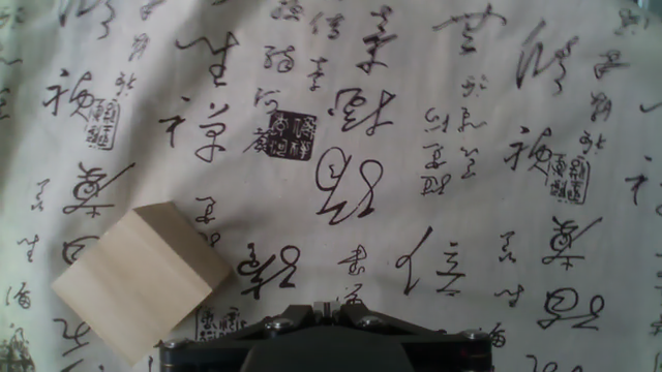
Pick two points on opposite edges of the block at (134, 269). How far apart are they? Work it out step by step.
True size ≈ 5.9 cm
Edges: (103, 237), (182, 319)
Size in the image = sqrt((182 - 103)^2 + (319 - 237)^2) = 114 px
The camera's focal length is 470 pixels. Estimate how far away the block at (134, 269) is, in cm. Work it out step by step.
Depth = focal length * true size / size in the image = 470 * 5.9 / 114 = 24.3 cm
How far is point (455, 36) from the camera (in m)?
0.304
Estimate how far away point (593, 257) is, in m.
0.310
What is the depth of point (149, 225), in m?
0.244
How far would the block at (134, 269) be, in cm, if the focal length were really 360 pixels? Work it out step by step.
Depth = focal length * true size / size in the image = 360 * 5.9 / 114 = 18.6 cm
